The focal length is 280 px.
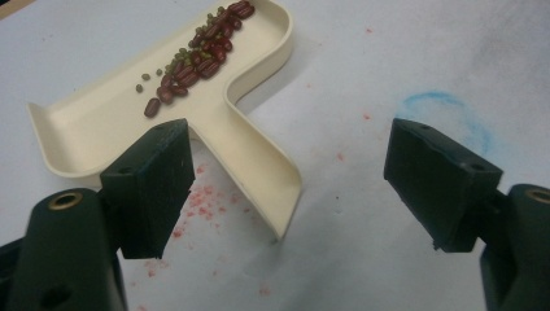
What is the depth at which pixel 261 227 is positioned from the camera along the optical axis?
138 millimetres

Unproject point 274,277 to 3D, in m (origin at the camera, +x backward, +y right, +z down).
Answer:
(-0.125, 0.000, 0.055)

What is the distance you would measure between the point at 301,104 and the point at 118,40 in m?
0.177

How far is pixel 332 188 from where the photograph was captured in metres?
0.141

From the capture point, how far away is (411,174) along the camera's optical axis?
0.095m

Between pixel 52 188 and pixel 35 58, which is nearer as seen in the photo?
pixel 52 188

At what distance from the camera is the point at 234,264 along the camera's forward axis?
131 mm

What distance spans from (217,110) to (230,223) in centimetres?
7.5

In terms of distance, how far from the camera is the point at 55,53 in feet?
0.804

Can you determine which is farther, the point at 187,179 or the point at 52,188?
the point at 52,188

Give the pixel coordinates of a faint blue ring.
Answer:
[446, 113]

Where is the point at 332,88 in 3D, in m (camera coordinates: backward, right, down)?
(-0.172, 0.035, -0.041)

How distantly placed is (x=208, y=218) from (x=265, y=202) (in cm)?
3.1

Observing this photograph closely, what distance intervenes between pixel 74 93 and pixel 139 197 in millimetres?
192

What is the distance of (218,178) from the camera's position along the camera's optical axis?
156mm

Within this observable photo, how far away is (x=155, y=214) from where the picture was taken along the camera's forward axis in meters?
0.078

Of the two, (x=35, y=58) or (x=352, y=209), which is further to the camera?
(x=35, y=58)

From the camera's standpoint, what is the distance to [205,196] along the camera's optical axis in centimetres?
15.1
